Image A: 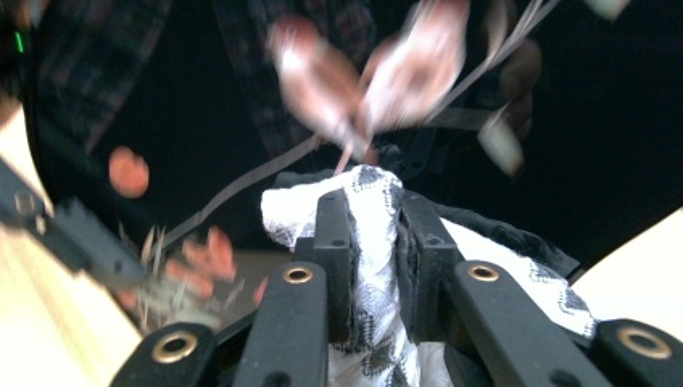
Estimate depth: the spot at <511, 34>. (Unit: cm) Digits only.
8.6
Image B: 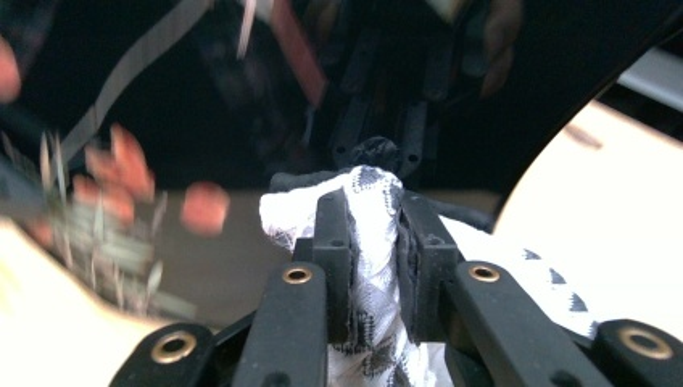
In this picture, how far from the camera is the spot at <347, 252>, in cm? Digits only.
7.3
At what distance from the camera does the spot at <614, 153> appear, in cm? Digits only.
34.6
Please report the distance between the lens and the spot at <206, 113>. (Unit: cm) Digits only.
10.5
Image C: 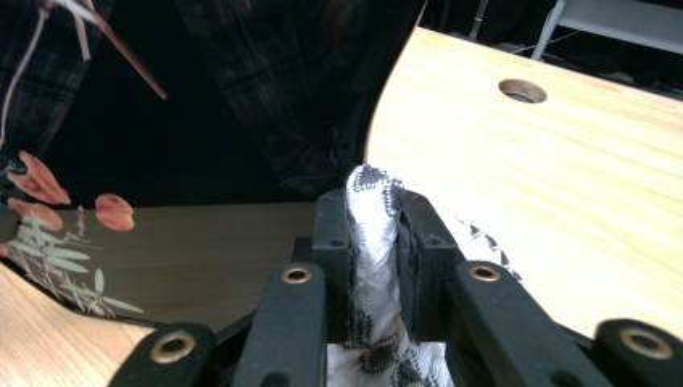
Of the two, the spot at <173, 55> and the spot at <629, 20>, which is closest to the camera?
spot at <173, 55>
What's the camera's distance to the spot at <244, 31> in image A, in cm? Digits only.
9.8
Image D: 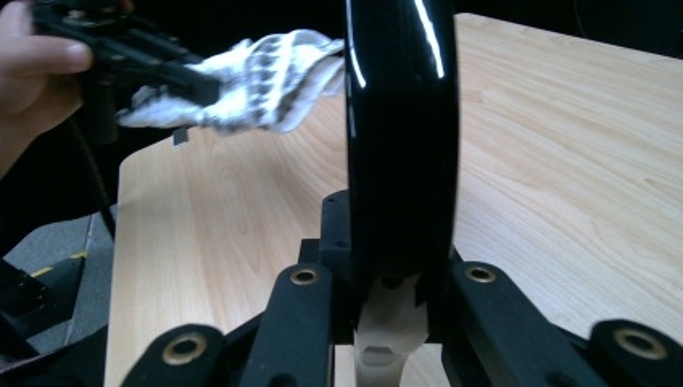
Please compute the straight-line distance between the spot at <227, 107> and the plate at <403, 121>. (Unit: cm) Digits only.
23.1
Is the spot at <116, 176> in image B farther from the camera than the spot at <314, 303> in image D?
Yes
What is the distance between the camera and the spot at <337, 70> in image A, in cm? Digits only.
9.7
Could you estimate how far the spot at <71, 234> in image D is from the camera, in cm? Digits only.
157.1
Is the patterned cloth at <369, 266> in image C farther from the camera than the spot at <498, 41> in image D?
No
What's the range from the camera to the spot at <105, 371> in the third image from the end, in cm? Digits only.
14.7
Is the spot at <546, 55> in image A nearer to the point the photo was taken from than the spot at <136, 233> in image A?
Yes
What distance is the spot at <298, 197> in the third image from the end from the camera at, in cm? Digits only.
9.5
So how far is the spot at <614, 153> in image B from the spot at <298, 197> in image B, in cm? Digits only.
38.1
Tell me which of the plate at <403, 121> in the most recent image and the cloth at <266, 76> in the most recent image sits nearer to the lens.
plate
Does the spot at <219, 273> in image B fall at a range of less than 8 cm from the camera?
No
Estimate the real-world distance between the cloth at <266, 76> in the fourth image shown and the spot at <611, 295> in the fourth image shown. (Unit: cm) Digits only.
26.0
